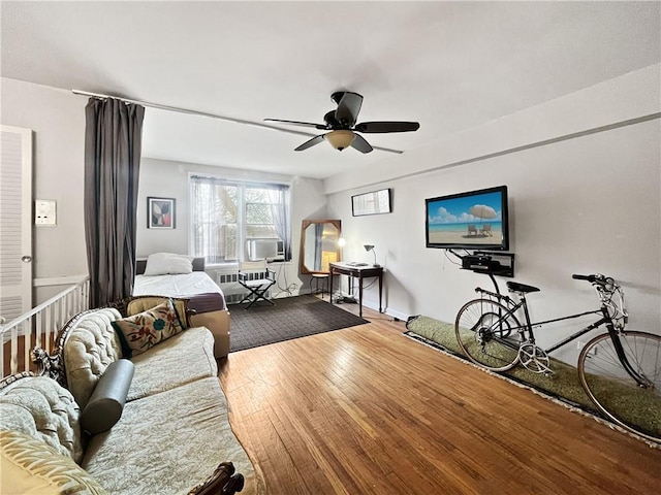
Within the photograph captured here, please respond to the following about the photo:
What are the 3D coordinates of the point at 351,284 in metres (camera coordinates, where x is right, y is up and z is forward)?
(0.43, -0.75, 5.50)

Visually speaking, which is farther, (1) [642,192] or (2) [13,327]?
(1) [642,192]

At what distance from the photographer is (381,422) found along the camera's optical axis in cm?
196

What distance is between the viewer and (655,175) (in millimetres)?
2076

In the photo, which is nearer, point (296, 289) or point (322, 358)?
point (322, 358)

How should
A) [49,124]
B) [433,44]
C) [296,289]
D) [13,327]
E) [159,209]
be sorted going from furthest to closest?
[296,289] > [159,209] > [49,124] > [433,44] > [13,327]

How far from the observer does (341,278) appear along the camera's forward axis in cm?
585

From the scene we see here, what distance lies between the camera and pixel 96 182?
217 cm

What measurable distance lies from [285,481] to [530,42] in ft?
9.94

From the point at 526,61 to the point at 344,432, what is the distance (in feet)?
9.51

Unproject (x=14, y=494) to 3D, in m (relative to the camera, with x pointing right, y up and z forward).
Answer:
(-0.69, -0.54, 0.59)

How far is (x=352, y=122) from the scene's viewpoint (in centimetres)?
230

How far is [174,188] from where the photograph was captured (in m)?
4.75

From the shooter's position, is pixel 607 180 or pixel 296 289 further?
pixel 296 289

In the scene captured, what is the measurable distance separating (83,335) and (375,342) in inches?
109

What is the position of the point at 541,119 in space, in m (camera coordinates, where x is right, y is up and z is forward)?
(1.97, 1.20, 2.52)

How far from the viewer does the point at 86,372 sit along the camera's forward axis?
1.48 metres

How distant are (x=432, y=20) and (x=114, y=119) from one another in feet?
8.12

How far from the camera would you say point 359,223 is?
209 inches

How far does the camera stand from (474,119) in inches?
113

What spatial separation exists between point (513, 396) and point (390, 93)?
2775 mm

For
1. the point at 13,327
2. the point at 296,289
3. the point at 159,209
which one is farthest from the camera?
the point at 296,289

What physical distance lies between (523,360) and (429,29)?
2.85 metres
